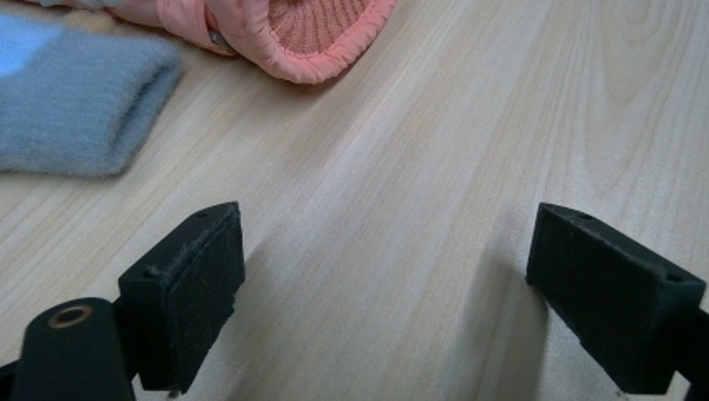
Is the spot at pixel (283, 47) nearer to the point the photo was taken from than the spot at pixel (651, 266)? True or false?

false

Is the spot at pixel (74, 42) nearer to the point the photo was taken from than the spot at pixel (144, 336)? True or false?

false

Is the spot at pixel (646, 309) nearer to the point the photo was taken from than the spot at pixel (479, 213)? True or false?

true

